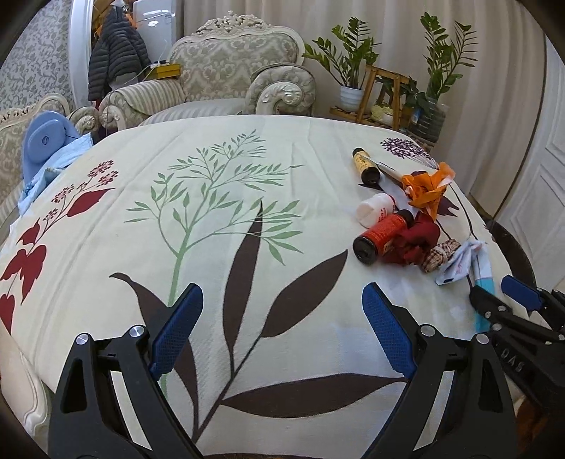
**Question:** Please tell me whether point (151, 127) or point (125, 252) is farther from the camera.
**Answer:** I think point (151, 127).

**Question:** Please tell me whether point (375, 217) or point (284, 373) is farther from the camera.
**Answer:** I think point (375, 217).

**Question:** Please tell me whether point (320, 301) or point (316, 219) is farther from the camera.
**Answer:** I think point (316, 219).

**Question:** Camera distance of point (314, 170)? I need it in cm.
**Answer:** Roughly 25 cm.

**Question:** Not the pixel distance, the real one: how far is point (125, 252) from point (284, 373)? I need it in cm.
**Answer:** Best guess: 16 cm.

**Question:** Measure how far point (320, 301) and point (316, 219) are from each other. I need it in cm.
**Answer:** About 8 cm apart.

